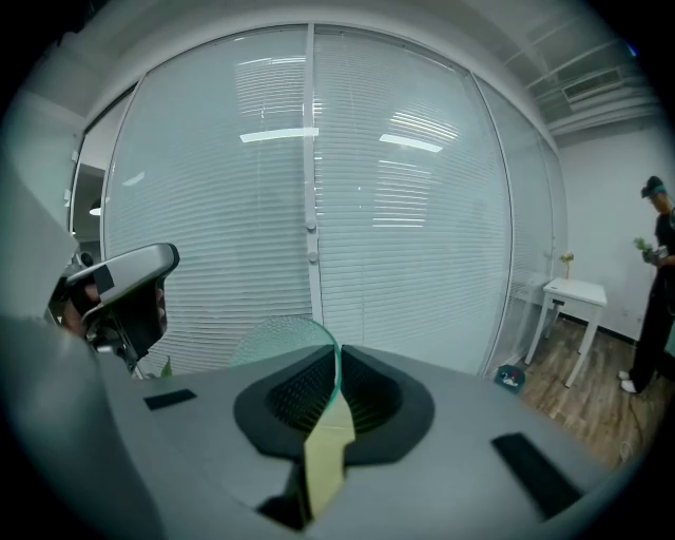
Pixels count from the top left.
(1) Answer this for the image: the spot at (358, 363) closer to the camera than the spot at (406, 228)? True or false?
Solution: True.
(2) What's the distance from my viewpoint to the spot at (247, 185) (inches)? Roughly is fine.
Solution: About 16 in.
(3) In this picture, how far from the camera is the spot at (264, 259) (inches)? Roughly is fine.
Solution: About 18 in.
